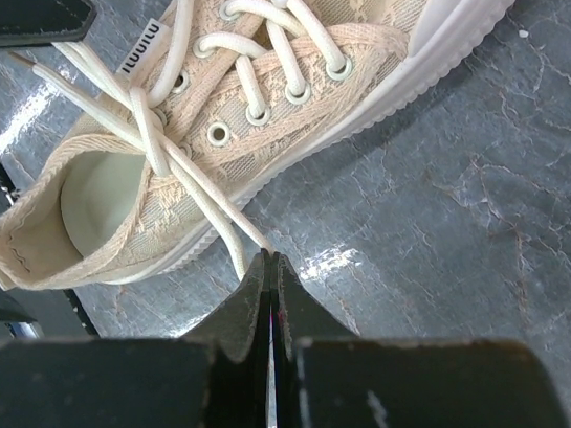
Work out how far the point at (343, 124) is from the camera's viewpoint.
0.150 m.

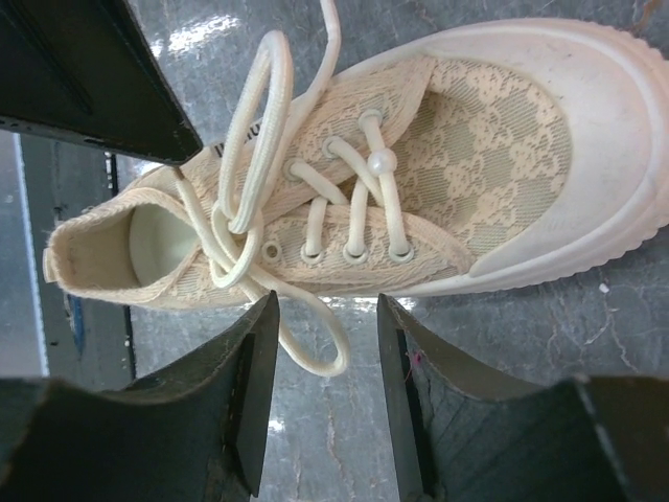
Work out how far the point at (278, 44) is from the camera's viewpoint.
0.113 m.

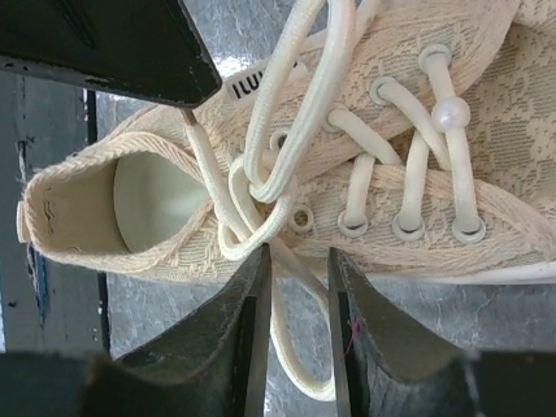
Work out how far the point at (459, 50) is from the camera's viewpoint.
0.130 m.

